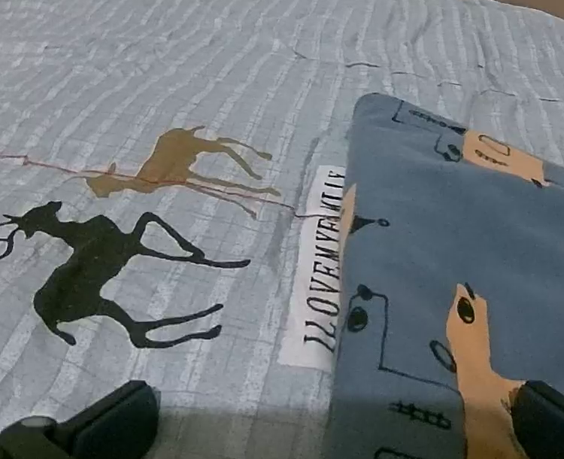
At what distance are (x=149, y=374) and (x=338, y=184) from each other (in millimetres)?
135

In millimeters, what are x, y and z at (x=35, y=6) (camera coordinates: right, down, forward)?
(-253, -226, 494)

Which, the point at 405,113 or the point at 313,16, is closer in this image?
the point at 405,113

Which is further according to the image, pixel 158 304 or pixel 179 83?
pixel 179 83

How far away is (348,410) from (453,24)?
47.9cm

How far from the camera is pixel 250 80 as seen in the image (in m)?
0.360

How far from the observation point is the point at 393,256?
17.3cm

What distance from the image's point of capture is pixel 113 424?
11.4cm

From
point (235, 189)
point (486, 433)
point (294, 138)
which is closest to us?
point (486, 433)

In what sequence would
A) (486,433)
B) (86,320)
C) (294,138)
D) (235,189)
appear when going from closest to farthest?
(486,433), (86,320), (235,189), (294,138)

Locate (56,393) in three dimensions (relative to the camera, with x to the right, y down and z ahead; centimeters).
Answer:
(-6.4, 4.5, 14.3)

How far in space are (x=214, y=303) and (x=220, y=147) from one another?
115 mm

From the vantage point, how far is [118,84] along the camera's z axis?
0.340 m

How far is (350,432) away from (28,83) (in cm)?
32.4

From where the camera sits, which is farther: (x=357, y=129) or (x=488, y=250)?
(x=357, y=129)

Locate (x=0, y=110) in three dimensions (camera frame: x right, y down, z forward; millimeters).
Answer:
(-175, -74, 308)

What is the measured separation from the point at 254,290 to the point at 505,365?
85mm

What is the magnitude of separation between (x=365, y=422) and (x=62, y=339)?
9.4cm

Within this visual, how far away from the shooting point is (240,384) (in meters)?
0.153

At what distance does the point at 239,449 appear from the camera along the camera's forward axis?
0.136 m

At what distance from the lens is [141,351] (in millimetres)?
161

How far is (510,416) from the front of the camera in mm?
132

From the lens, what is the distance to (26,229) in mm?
203
